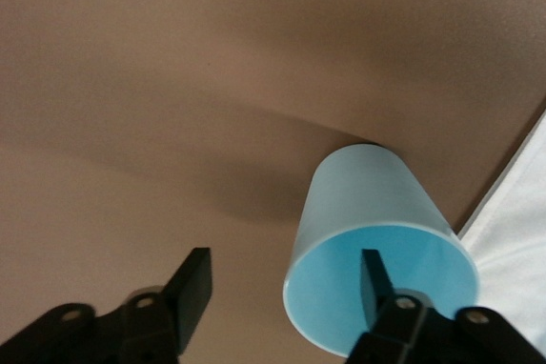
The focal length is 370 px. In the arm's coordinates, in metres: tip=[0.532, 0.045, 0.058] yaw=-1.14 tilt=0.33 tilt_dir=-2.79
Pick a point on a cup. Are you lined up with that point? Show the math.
Cup: at (367, 202)
Where the gripper would land: (284, 279)
Gap right in the image ≈ 0.034 m
Gap up in the image ≈ 0.043 m
Image right, in the arm's axes = (cos(yaw), sin(yaw)) = (cos(-1.14), sin(-1.14)) = (0.418, -0.909)
Image up, in the arm's axes = (-sin(yaw), cos(yaw)) = (0.909, 0.418)
Move = gap right · image right + gap up · image up = 0.034 · (0.418, -0.909) + 0.043 · (0.909, 0.418) = (0.053, -0.013) m
Target = tip + move = (0.532, 0.045) + (0.053, -0.013) = (0.585, 0.032) m
Length of the move = √(0.053² + (-0.013)²) = 0.055 m
Lined up (within 0.02 m)? 0.055 ≥ 0.02, so no
